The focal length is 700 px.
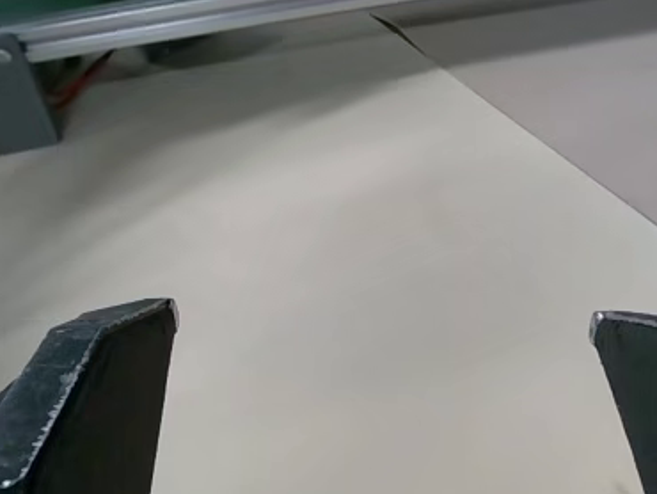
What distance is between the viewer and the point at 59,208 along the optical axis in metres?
0.371

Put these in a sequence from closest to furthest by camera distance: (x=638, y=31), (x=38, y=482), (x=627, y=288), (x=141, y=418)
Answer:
(x=38, y=482)
(x=141, y=418)
(x=627, y=288)
(x=638, y=31)

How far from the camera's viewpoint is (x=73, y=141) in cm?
41.7

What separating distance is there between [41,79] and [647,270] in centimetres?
34.6

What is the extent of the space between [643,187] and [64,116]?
0.334 metres

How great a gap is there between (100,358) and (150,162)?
337mm

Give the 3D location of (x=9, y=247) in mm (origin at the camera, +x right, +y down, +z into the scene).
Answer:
(-158, 1, 349)

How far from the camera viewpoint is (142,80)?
465mm

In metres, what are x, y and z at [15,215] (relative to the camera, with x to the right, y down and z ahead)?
(-0.164, -0.016, 0.369)

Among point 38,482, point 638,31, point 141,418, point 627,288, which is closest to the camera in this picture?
point 38,482

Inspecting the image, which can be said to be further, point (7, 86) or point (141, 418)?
point (7, 86)

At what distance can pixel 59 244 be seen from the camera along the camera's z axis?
34.8cm

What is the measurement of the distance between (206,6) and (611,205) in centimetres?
22.0

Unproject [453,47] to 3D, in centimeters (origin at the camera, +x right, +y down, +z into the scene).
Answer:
(8.2, -13.0, 46.4)

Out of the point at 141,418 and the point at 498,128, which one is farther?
the point at 498,128

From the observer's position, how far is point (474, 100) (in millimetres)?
418

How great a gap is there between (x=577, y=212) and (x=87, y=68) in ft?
1.073

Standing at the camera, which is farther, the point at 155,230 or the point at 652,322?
the point at 155,230

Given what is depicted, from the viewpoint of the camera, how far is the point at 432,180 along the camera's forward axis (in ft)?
1.185

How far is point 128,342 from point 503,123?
13.71 inches

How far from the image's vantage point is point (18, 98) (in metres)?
0.381

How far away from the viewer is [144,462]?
0.084 meters

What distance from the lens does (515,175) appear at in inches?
14.15
